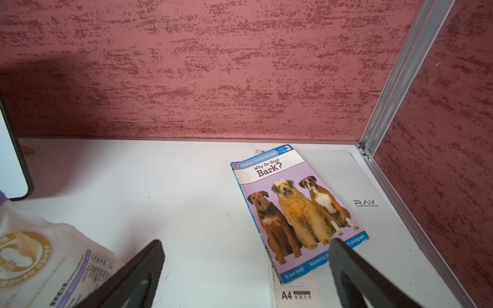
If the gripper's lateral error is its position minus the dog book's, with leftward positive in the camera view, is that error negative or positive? positive
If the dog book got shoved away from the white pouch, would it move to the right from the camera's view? yes
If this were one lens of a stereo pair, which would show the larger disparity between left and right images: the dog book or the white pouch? the white pouch
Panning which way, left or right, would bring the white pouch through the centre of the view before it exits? left
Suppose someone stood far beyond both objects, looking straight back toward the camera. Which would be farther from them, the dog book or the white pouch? the white pouch
